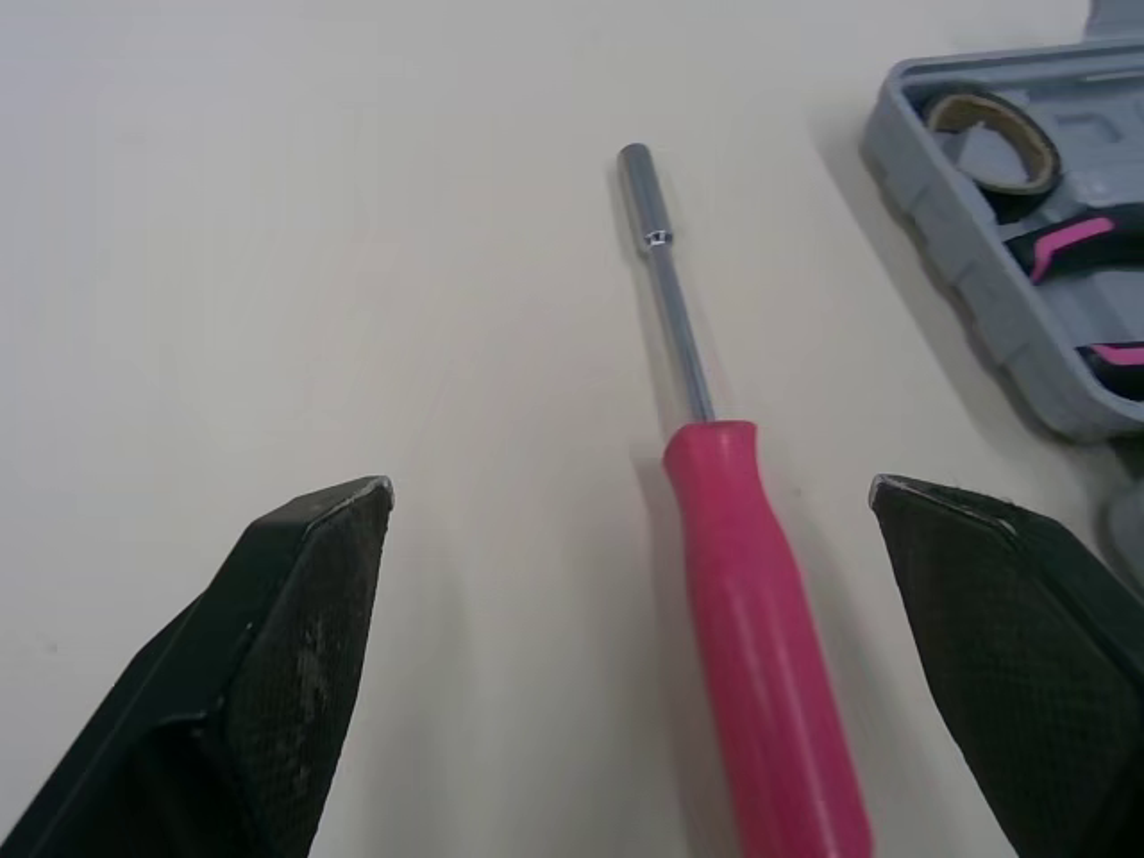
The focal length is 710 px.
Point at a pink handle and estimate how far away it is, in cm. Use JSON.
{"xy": [796, 796], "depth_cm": 11.3}
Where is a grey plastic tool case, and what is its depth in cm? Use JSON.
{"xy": [1082, 90], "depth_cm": 21.7}
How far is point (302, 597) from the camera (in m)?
0.069
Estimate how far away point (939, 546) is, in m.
0.084
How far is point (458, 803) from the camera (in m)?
0.123
